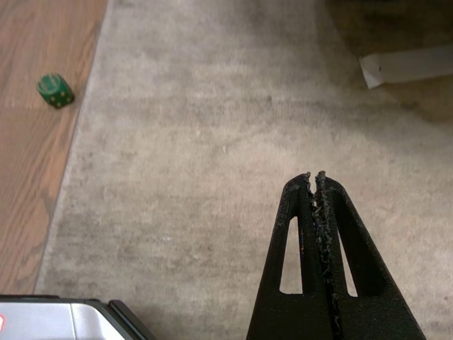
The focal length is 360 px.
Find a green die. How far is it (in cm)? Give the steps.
Location: (54, 90)
Endpoints: (44, 100), (66, 82)
Span in the image = √((66 - 44)² + (100 - 82)²) = 28 px
True span ≈ 5.7 cm
Distance = focal length × true span / span in the image = 360 × 5.7 / 28 = 73.3 cm
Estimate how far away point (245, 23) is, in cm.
82.8
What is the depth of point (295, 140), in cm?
73.6
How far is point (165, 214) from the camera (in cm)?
68.3
